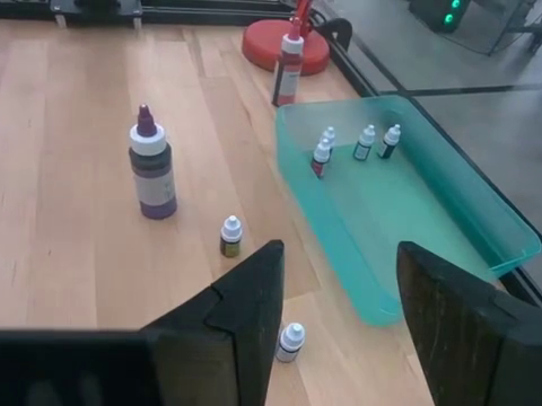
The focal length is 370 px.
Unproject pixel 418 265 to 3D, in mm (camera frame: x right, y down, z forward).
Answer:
(35, 15, 85)

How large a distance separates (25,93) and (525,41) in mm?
3915

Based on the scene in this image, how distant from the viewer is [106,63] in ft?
1.77

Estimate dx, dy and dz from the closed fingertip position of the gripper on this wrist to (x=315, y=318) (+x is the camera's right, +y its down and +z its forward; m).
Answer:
(0.019, 0.084, 0.215)

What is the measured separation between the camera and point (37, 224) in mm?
354

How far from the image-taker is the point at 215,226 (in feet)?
1.24

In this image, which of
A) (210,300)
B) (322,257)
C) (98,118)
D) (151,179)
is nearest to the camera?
(210,300)

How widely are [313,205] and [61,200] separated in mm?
245

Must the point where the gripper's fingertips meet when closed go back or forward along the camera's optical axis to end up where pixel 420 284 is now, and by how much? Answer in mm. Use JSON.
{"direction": "back", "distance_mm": 23}

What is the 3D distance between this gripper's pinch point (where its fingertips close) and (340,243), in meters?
0.22

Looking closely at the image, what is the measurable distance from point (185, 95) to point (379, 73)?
216.3 centimetres

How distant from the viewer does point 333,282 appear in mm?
349

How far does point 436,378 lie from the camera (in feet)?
0.26

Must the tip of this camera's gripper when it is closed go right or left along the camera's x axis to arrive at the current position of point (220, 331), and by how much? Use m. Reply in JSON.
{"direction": "left", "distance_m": 0.029}

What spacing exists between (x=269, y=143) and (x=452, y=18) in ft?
10.59

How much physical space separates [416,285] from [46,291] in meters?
0.32

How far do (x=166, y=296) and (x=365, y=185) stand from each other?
0.26m

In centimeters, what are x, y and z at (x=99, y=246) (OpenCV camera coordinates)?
(-15.3, 3.9, 34.6)

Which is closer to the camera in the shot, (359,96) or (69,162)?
(69,162)

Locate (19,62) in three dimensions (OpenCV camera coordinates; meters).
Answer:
(-0.329, -0.185, 0.515)

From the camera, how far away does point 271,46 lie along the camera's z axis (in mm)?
581

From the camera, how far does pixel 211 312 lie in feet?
0.22

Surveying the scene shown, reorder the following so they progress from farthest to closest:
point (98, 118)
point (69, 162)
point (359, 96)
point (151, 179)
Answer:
point (359, 96) > point (98, 118) > point (69, 162) > point (151, 179)

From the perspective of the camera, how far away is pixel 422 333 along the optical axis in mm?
85

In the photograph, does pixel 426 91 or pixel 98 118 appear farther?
pixel 426 91

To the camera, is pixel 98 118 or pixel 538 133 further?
pixel 538 133

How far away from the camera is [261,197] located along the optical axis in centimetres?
41.0
